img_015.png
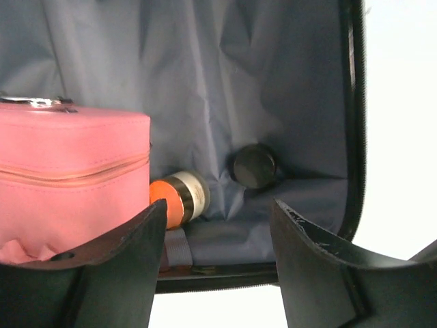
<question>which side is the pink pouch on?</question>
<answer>left</answer>
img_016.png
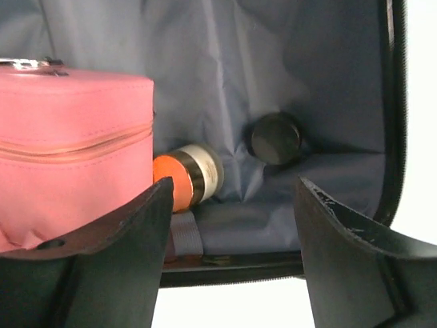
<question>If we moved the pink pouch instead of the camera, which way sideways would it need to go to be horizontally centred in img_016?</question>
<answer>right</answer>
